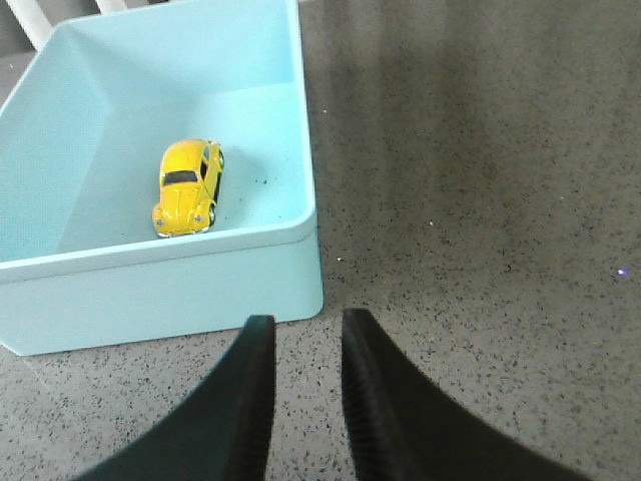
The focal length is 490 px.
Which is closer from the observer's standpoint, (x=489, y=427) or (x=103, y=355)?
(x=489, y=427)

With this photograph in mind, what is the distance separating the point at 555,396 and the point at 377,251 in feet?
0.479

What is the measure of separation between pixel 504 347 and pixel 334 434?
0.373 ft

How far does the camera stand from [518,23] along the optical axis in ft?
1.814

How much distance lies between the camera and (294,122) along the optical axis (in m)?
0.485

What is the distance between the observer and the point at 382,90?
50.6 centimetres

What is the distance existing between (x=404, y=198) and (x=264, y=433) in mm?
317

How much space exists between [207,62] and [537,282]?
1.252ft

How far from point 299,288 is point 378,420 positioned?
0.734ft

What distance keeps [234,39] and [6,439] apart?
1.271 feet

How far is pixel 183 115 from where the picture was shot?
520mm

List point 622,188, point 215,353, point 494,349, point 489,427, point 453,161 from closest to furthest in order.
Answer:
1. point 489,427
2. point 494,349
3. point 215,353
4. point 622,188
5. point 453,161

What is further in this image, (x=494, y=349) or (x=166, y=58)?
(x=166, y=58)

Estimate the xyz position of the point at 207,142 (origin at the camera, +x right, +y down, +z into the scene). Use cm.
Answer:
(-9.9, -6.6, 43.0)

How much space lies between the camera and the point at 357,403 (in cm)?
9.2

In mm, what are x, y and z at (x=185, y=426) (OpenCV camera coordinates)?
(-19, 29, 70)

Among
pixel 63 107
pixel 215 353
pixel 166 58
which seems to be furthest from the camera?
pixel 166 58

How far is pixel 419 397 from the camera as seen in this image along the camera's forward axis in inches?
3.02

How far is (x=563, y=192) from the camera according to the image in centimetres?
37.5

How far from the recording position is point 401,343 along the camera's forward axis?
0.310 metres

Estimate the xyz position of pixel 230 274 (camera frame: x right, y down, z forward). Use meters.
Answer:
(-0.052, 0.032, 0.280)

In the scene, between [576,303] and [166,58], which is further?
[166,58]

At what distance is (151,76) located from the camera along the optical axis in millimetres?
523
